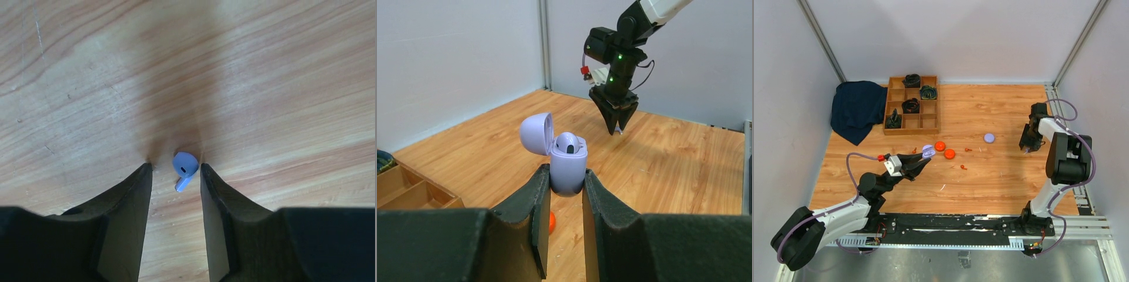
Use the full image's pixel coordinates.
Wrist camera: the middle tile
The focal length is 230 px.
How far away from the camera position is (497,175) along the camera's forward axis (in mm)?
470

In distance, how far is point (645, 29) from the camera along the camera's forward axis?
0.422 m

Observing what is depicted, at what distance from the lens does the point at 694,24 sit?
632 mm

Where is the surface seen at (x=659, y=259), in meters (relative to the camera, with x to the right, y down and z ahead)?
(0.013, 0.017, 0.033)

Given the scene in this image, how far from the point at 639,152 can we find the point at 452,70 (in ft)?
1.830

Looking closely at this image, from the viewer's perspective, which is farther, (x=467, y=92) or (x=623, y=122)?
(x=467, y=92)

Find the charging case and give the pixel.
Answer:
[567, 171]

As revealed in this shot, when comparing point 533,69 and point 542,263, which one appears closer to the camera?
point 542,263

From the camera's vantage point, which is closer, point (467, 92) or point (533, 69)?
point (467, 92)

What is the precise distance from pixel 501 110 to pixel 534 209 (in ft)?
2.361

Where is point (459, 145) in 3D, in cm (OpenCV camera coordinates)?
(-27.2, 0.7, 57.3)

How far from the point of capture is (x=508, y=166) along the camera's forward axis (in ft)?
1.633

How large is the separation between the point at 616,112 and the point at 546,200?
0.455m

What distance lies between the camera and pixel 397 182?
0.428 metres

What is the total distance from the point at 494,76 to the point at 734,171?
2.386 ft

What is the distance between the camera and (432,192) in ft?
1.291

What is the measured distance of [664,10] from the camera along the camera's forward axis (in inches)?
15.49

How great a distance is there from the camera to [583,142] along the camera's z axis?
13.0 cm
